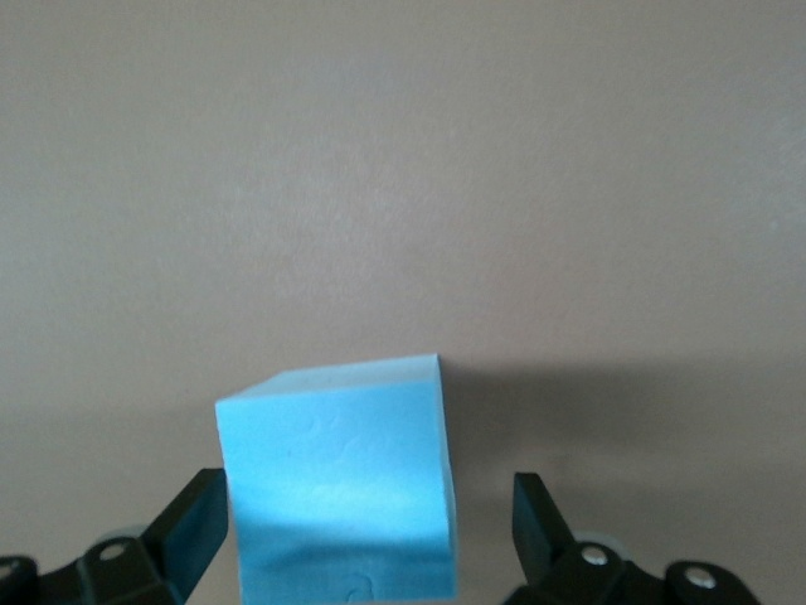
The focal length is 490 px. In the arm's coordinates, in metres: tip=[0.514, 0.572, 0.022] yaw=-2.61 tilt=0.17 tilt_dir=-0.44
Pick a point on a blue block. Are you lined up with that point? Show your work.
Blue block: pixel (336, 463)
Going straight down, the gripper lands at: (374, 482)
Error right in the image ≈ -0.004 m
Error up in the image ≈ 0.016 m
Image right, in the arm's axes = (cos(yaw), sin(yaw)) = (cos(-2.61), sin(-2.61)) = (-0.862, -0.507)
Image up, in the arm's axes = (-sin(yaw), cos(yaw)) = (0.507, -0.862)
Move = error right × image right + error up × image up = -0.004 × (-0.862, -0.507) + 0.016 × (0.507, -0.862) = (0.012, -0.012) m
Target = tip + move = (0.514, 0.572) + (0.012, -0.012) = (0.526, 0.560) m
Distance to move = √(0.012² + (-0.012)²) = 0.017 m
Lined up (within 0.02 m)? 0.017 < 0.02, so yes
